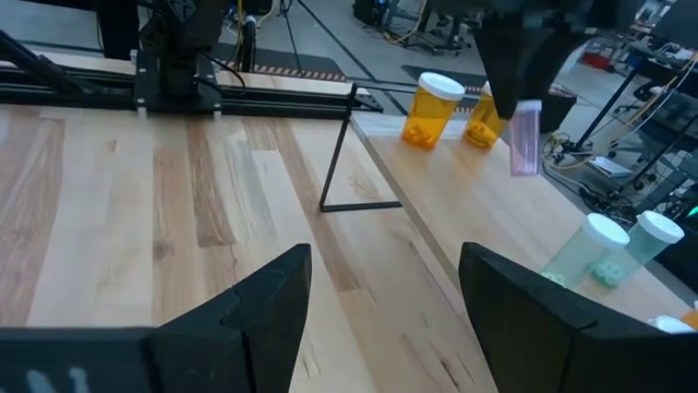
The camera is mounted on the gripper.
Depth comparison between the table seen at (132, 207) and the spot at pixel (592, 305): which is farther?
the table seen at (132, 207)
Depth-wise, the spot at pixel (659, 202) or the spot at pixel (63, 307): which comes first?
the spot at pixel (63, 307)
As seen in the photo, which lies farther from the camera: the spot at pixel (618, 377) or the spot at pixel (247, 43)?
the spot at pixel (247, 43)
